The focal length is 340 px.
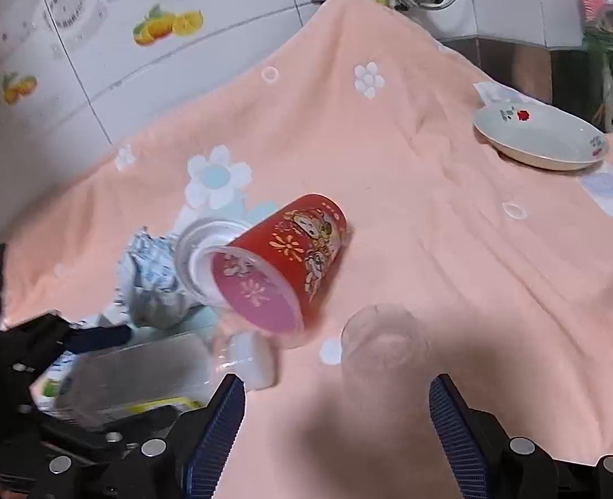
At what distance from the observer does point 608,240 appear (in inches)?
8.51

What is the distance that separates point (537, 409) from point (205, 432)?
0.590 ft

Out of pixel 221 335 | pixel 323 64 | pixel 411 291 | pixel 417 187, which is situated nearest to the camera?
pixel 411 291

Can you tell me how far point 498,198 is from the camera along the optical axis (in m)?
0.29

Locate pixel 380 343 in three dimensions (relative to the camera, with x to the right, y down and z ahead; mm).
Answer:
(50, 64, 223)

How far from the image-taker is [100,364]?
0.24m

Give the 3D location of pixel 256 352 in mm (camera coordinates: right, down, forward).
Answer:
(-32, 65, 210)

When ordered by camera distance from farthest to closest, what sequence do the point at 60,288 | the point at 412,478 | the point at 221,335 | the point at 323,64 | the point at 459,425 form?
the point at 60,288, the point at 323,64, the point at 221,335, the point at 412,478, the point at 459,425

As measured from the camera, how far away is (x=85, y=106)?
39.6 centimetres

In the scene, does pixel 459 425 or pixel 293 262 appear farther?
pixel 293 262

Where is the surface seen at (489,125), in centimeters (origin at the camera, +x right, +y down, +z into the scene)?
(23.1, -16.9, 38.2)

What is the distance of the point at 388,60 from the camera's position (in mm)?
384

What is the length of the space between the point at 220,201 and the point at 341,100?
0.21m

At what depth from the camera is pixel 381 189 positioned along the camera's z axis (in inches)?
14.34

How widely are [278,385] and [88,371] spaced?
17.1 centimetres

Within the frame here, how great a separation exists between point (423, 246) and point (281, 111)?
28.0cm

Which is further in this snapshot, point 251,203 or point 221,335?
point 251,203

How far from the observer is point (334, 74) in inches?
16.09

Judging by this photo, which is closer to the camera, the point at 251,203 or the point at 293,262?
the point at 293,262

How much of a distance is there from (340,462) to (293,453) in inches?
1.23

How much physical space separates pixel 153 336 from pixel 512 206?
0.36 meters

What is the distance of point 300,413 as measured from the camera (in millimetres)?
203

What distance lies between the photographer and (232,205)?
44.8 cm
